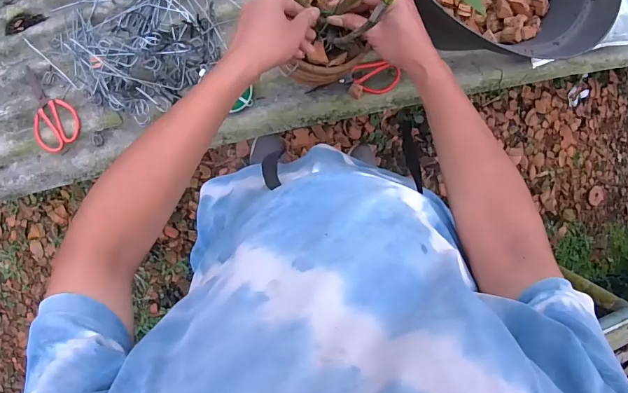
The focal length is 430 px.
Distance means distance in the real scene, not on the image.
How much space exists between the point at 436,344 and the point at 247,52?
0.324 m

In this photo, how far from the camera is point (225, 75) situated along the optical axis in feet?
1.320

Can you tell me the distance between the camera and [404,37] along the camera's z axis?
46.7cm

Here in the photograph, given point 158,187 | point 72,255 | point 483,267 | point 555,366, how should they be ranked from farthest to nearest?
point 483,267 > point 158,187 > point 72,255 > point 555,366

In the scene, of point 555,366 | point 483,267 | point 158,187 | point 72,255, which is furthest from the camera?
point 483,267

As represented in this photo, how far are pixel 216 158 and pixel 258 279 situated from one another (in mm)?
1102

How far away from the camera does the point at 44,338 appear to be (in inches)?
10.12

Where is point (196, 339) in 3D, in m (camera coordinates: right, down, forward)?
(-0.073, 0.092, 0.258)

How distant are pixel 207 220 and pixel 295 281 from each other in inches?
11.18

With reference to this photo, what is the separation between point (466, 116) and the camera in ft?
1.428

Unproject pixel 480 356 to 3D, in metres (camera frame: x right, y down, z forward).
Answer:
(0.098, 0.092, 0.225)

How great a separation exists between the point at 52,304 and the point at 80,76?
58.2 centimetres

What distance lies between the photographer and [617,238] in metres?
1.505

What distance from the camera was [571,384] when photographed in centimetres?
22.3

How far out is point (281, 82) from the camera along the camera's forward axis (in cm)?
79.4

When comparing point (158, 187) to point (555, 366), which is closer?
point (555, 366)

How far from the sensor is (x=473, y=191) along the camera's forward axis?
42.0cm

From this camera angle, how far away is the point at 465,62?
842mm

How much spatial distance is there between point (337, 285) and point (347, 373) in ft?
0.266

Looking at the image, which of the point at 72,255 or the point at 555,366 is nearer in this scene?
the point at 555,366

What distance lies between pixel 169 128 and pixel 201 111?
1.38 inches

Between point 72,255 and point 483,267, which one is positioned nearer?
point 72,255

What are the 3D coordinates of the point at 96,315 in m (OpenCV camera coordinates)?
(-0.157, 0.090, 0.280)
